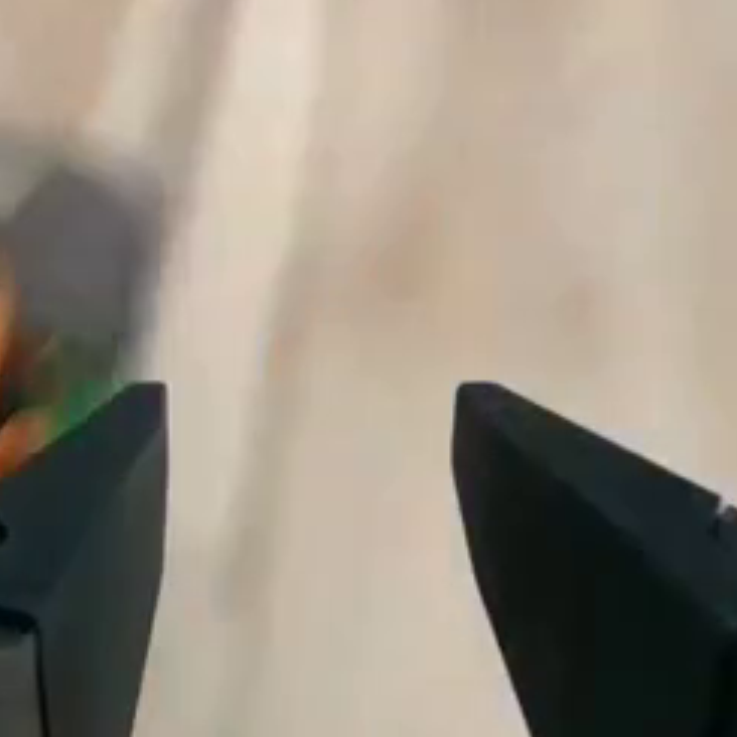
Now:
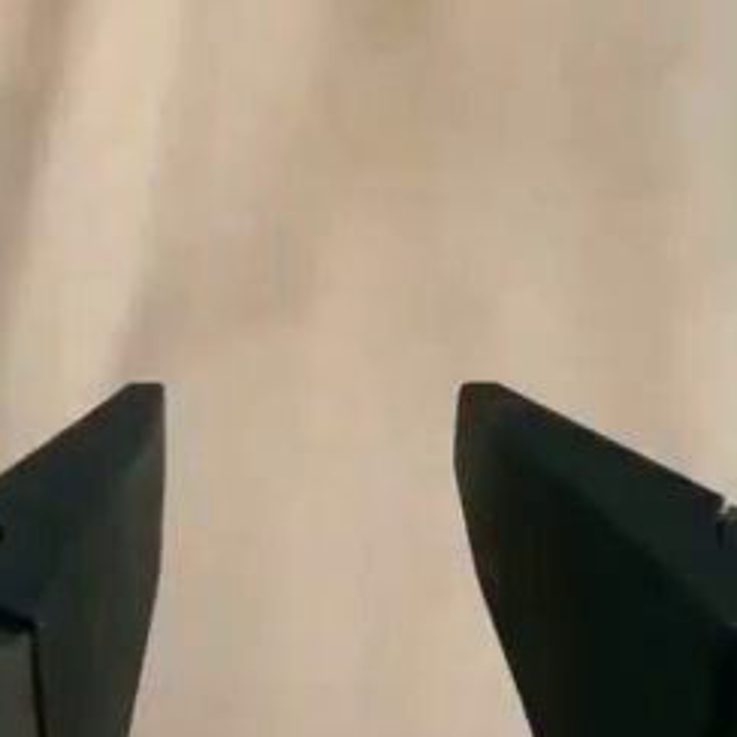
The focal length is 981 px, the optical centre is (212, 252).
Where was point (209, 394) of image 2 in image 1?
[345, 362]
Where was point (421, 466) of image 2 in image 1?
hidden
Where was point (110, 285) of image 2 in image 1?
[260, 261]
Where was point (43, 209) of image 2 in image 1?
[202, 195]
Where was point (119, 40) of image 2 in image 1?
[266, 54]
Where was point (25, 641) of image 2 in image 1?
on the gripper
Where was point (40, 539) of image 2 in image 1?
on the gripper
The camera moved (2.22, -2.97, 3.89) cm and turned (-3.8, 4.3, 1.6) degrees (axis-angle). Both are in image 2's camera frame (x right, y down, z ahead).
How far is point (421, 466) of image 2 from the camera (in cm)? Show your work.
Match in image 1: hidden, so can't triangulate
Depth: about 29.3 cm
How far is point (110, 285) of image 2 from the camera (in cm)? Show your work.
Match in image 1: (260, 261)
Lens distortion: small
Corrected for the turn = (260, 261) rotated by (3.8, -4.3, -1.6) degrees = (186, 196)
Shift in y = 196 - 285 = -89 px
Pixels from centre = 196 - 252 = -56 px
Depth = (focal length * move down - pixels from centre * move ahead) / shift = (981 * (-2.97) - (-56) * 3.89) / (-89) = (-2913.57 - (-217.84)) / (-89) = -2695.73 / (-89) = 30.3 cm
